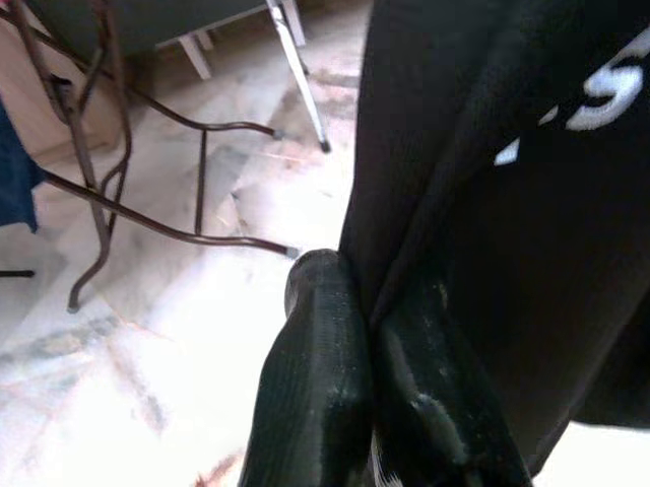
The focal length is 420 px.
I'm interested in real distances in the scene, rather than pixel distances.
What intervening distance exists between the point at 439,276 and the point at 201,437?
849mm

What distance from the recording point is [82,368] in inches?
36.70

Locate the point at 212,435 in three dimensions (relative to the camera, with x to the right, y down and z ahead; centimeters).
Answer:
(-22.5, 36.9, 78.0)

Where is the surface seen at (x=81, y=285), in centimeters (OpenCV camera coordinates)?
(-59.1, 10.0, 96.6)

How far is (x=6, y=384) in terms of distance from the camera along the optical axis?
96.9cm

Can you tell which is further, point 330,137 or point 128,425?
point 330,137

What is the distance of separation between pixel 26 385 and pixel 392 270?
46.80 inches

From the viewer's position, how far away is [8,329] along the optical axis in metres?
1.06

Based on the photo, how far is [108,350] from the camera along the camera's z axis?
938 mm

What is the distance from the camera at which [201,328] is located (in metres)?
0.90

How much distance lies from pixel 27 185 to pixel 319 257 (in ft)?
1.81

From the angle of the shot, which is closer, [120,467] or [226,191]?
[120,467]

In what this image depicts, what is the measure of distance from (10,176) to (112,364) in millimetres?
581

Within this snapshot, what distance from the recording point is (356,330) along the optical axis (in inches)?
2.42

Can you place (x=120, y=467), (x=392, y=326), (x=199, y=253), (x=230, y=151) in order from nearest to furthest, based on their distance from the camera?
(x=392, y=326)
(x=120, y=467)
(x=199, y=253)
(x=230, y=151)

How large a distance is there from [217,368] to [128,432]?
223 millimetres

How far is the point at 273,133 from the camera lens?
118.0cm

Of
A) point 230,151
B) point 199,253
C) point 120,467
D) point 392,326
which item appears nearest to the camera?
point 392,326

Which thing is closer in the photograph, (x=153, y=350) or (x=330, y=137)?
(x=153, y=350)

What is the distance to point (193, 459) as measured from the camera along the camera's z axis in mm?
772

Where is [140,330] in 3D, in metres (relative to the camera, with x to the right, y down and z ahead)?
(-0.439, 0.201, 0.942)

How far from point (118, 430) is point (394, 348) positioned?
38.23 inches

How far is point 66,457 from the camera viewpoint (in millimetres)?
840
